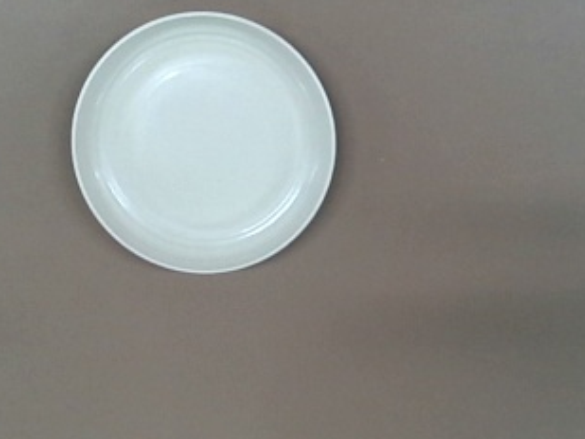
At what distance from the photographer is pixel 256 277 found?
1.978 feet

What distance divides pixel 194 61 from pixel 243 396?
0.283 meters

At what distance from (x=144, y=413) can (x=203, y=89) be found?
0.280 m

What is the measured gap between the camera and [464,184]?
0.593 m

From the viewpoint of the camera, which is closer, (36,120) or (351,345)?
(36,120)

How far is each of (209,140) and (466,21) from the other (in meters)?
0.218

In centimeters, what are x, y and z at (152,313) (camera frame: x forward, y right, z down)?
(60.6, -11.7, 7.8)

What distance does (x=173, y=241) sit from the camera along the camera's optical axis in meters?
0.582

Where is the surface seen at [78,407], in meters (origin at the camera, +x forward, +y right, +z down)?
(0.622, -0.184, 0.161)

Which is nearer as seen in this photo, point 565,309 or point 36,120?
point 36,120

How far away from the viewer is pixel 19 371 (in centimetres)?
61.3

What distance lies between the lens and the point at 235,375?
0.622m

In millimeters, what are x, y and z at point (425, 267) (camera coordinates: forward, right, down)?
(607, 108, 40)

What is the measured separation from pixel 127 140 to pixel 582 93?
35.7 centimetres

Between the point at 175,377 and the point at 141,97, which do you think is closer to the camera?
the point at 141,97

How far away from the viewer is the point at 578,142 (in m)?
0.589

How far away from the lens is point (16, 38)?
55.1cm

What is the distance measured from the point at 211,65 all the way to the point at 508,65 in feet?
0.754

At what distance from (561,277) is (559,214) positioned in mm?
54

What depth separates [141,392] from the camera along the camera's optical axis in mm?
621

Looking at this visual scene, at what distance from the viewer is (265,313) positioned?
61.0 centimetres
